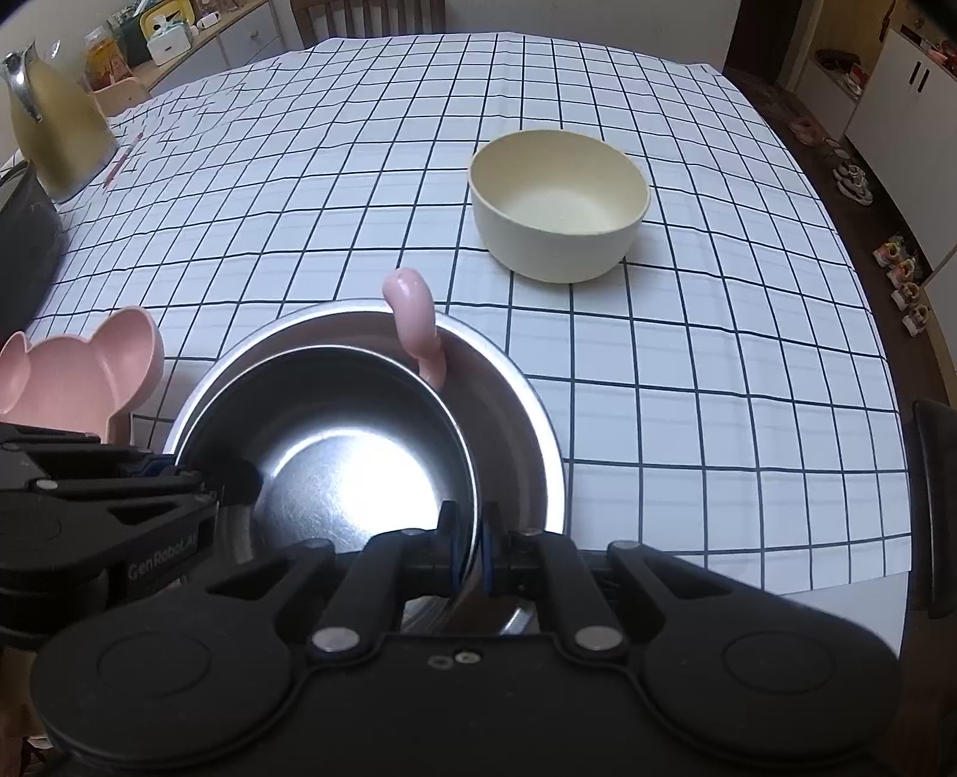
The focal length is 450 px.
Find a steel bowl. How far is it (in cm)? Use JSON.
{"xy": [496, 408], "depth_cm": 17.1}
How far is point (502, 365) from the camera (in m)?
0.169
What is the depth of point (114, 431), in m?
0.190
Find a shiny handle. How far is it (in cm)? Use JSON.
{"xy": [407, 292], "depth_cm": 16.3}
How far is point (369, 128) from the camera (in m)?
0.364
